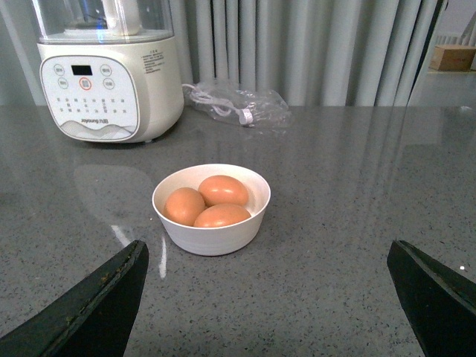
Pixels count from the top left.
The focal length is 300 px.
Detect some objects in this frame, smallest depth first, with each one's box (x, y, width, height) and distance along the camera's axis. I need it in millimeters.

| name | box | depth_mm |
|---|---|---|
| white bowl | [152, 164, 119, 92] | 263 |
| brown egg | [193, 204, 58, 24] | 271 |
| brown egg | [163, 187, 43, 39] | 288 |
| brown egg | [198, 175, 50, 32] | 317 |
| white power cable | [182, 84, 71, 41] | 626 |
| clear plastic bag | [183, 79, 109, 49] | 631 |

